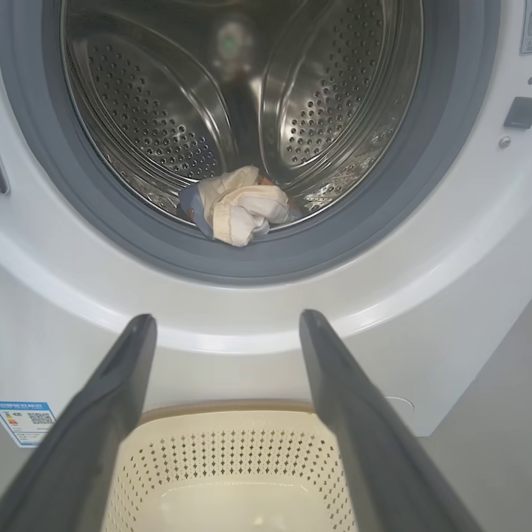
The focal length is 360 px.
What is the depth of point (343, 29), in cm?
48.4
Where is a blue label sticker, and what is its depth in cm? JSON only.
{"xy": [26, 416], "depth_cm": 42.2}
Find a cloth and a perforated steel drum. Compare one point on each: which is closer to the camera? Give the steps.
Cloth: at (233, 204), depth: about 37.6 cm
Perforated steel drum: at (328, 58), depth: about 51.0 cm
Depths: 37.6 < 51.0
Answer: cloth
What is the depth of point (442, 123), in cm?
25.7
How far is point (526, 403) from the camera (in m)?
0.560
